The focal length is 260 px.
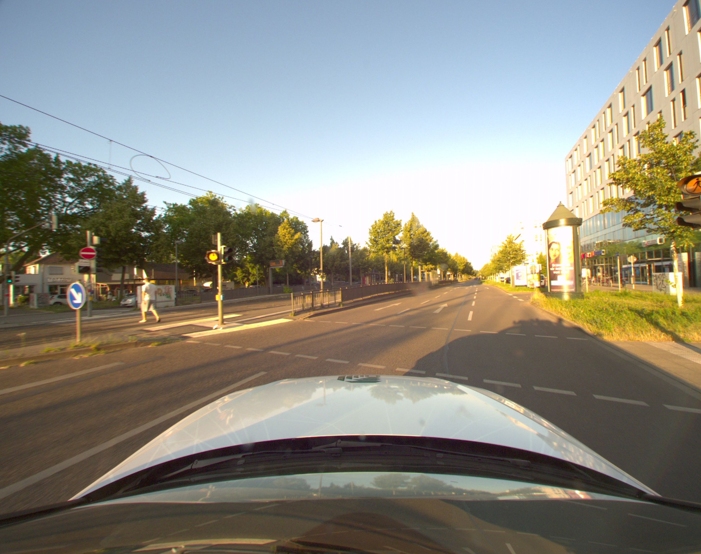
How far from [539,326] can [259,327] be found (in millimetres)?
9388

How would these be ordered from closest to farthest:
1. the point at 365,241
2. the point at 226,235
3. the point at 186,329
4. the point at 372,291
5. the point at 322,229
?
the point at 186,329 → the point at 322,229 → the point at 372,291 → the point at 365,241 → the point at 226,235

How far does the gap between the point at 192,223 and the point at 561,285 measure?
1526 inches

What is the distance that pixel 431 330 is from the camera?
7.98 m

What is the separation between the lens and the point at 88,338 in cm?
719

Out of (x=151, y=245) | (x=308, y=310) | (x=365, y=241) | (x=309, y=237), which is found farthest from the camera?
(x=309, y=237)

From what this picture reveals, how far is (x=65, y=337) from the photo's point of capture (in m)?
7.67

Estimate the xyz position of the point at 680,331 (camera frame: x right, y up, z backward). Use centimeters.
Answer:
(783, -133, -632)

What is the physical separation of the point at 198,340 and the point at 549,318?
12170 millimetres

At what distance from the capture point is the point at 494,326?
8546 millimetres

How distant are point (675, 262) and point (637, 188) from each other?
24481 mm

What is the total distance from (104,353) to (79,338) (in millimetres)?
2560

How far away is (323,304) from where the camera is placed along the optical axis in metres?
15.4

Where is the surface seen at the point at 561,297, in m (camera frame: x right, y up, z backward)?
(10.84, -1.12, -13.77)

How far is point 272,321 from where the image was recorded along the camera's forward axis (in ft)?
33.0

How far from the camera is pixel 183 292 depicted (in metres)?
19.2

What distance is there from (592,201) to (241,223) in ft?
192

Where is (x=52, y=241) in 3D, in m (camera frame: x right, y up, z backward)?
(-30.36, 3.31, -26.32)

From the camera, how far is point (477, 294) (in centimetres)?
2621

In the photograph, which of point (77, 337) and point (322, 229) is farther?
point (322, 229)

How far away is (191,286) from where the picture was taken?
55.1m

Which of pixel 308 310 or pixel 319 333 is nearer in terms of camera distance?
pixel 319 333

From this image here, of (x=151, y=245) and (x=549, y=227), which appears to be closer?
(x=549, y=227)
